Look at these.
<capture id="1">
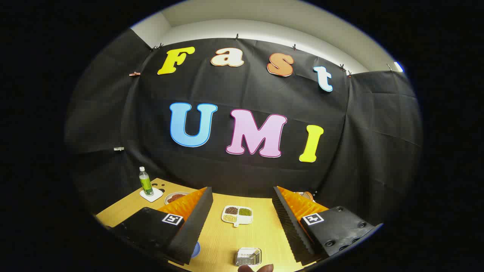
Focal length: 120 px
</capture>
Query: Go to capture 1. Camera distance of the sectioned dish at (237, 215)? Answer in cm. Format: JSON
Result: {"estimate_cm": 52.6}
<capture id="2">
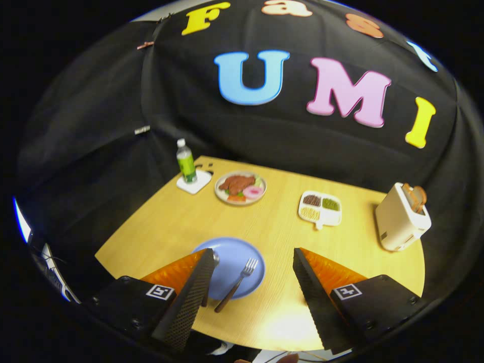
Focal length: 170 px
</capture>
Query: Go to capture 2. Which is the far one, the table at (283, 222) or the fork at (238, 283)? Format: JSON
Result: {"estimate": "table"}
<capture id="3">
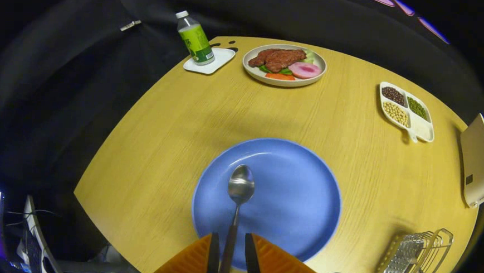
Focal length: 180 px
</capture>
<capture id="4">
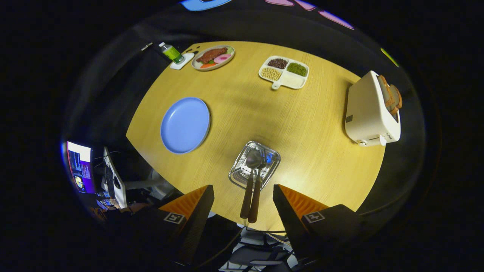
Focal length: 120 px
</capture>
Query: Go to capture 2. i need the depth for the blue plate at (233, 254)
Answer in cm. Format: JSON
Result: {"estimate_cm": 40.8}
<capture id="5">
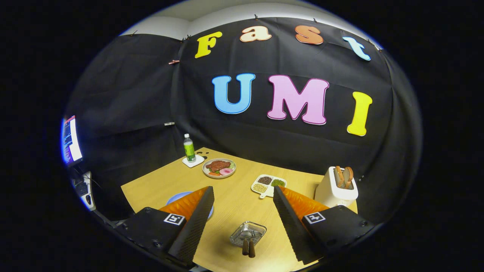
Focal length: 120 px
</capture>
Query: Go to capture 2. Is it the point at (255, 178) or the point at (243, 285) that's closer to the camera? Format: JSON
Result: {"estimate": "point at (243, 285)"}
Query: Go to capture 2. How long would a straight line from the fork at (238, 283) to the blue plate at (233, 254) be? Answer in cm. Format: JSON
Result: {"estimate_cm": 9.8}
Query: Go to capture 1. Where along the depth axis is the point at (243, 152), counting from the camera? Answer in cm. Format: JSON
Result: {"estimate_cm": 72.9}
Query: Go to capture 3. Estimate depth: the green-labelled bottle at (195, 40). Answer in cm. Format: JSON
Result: {"estimate_cm": 42.9}
